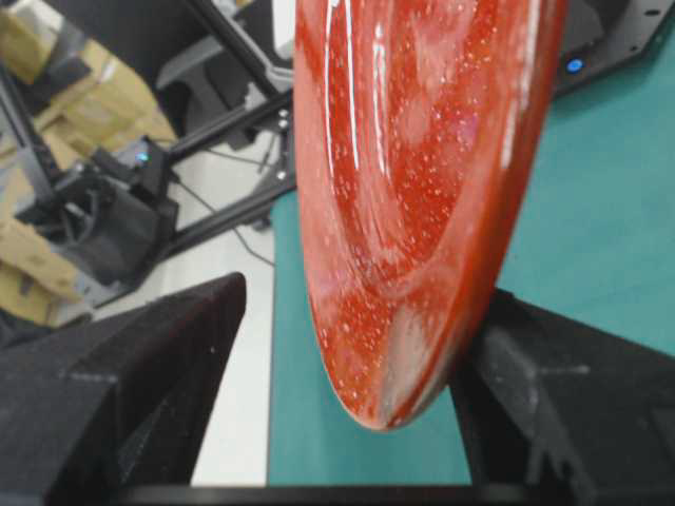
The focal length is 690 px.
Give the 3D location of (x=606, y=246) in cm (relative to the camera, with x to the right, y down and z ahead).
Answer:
(18.7, -1.1, 47.0)

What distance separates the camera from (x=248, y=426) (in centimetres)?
169.2

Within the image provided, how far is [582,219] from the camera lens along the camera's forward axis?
49.4 cm

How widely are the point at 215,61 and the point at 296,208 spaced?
25.17 inches

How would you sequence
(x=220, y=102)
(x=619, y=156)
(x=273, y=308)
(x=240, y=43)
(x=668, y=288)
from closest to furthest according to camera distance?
(x=668, y=288) → (x=619, y=156) → (x=273, y=308) → (x=240, y=43) → (x=220, y=102)

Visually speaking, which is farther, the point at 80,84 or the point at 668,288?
the point at 80,84

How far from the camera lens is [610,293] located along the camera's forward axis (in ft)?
1.472

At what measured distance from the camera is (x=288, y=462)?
515mm

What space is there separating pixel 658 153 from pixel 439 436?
0.256 meters

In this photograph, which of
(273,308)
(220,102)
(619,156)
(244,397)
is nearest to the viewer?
(619,156)

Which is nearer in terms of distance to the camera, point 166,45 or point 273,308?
point 273,308

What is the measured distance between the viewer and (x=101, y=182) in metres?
0.658

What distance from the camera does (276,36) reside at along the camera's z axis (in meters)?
0.993

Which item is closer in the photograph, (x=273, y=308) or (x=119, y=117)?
(x=273, y=308)

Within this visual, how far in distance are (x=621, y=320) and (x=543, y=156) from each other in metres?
0.170

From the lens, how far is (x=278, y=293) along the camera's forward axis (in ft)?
2.084

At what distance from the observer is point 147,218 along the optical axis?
2.317 feet

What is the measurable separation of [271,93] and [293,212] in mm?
209

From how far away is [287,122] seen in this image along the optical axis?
0.816 m

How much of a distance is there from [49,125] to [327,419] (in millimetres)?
1631

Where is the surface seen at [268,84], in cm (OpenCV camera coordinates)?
(-7.8, -21.1, 81.4)

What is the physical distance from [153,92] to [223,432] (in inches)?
34.32

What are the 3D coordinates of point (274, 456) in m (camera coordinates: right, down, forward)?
(-0.046, 0.150, 0.526)
